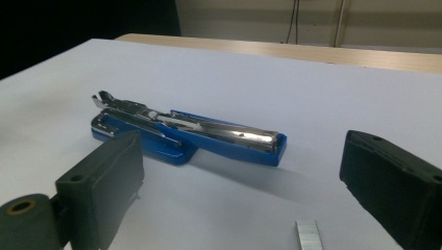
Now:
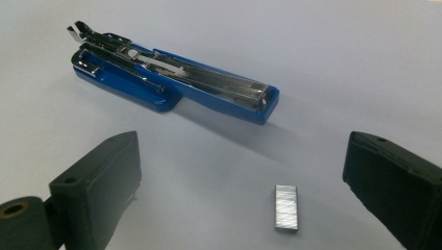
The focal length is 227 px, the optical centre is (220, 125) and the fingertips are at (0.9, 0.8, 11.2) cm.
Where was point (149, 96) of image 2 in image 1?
[166, 151]
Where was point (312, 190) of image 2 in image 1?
[330, 224]
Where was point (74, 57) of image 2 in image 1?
[94, 121]
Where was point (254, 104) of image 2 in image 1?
[267, 150]
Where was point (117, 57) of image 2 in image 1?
[137, 118]
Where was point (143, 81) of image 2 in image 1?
[161, 138]
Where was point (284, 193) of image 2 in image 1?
[304, 227]
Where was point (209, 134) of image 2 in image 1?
[225, 182]
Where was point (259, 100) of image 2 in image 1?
[271, 145]
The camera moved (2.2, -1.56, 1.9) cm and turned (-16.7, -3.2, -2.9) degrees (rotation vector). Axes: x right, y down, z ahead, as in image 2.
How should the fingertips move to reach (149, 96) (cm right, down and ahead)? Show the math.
In image 1: (166, 151)
Lens distortion: small
Without the rotation = (166, 151) rotated by (16.7, 3.2, 2.9) degrees = (179, 82)
Shift in x = 179 - 149 = 30 px
Pixels from centre = 179 - 220 = -41 px
Depth = (focal length × move right - pixels from centre × move ahead) / shift = (227 × 2.2 - (-41) × 1.9) / 30 = (499.4 - (-77.9)) / 30 = 577.3 / 30 = 19.2 cm
Right of the camera = (x - centre x) × depth / focal length = (149 - 220) × 19.2 / 227 = -6.0 cm
Down from the camera = (y - centre y) × depth / focal length = (96 - 125) × 19.2 / 227 = -2.5 cm
Offset = (right, down, depth) - fingertips = (-6.0, -2.5, 19.2) - (0.9, 0.8, 11.2) = (-6.9, -3.3, 8.0) cm
Between the fingers? no
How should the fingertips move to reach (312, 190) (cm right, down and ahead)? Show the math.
In image 1: (330, 224)
Lens distortion: small
Without the rotation = (330, 224) rotated by (16.7, 3.2, 2.9) degrees = (333, 159)
Shift in y = 159 - 190 = -31 px
Pixels from centre = 159 - 125 = 34 px
Depth = (focal length × move down - pixels from centre × move ahead) / shift = (227 × (-1.56) - 34 × 1.9) / (-31) = (-354.12 - 64.6) / (-31) = -418.72 / (-31) = 13.5 cm
Right of the camera = (x - centre x) × depth / focal length = (312 - 220) × 13.5 / 227 = 5.5 cm
Down from the camera = (y - centre y) × depth / focal length = (190 - 125) × 13.5 / 227 = 3.9 cm
Offset = (right, down, depth) - fingertips = (5.5, 3.9, 13.5) - (0.9, 0.8, 11.2) = (4.6, 3.1, 2.3) cm
Between the fingers? no
